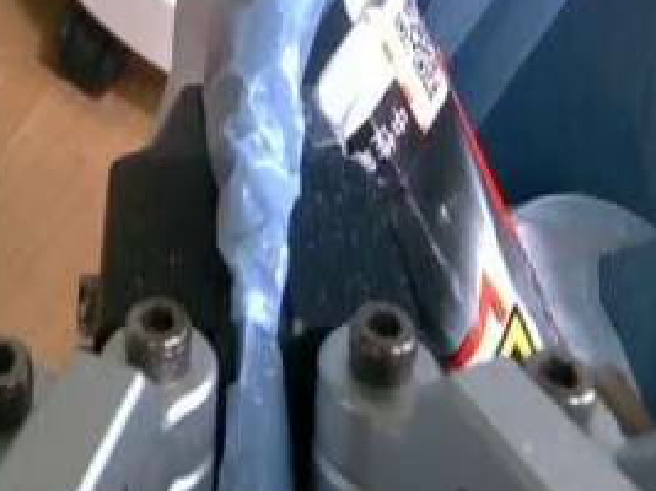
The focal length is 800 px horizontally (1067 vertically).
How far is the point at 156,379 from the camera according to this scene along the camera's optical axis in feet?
0.306

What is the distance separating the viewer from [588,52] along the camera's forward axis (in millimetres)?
230

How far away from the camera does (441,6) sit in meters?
0.208

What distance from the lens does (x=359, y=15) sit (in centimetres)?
14.8

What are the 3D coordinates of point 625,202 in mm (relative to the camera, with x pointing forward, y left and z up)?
(248, -82, 10)

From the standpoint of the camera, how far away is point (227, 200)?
0.105 metres

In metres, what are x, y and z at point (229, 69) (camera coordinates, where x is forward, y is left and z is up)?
(0.106, 0.013, 0.018)

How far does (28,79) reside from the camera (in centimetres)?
52.5

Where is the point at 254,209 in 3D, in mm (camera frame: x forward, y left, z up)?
(104, 10, 4)

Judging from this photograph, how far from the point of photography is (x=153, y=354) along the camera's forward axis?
0.093 metres

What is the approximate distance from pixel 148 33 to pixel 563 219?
316 mm

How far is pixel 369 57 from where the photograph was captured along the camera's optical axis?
0.147m

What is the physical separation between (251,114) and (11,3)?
19.76 inches

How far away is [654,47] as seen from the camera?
0.738ft

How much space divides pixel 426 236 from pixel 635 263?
0.118 meters

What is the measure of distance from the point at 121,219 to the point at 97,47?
45.5 centimetres
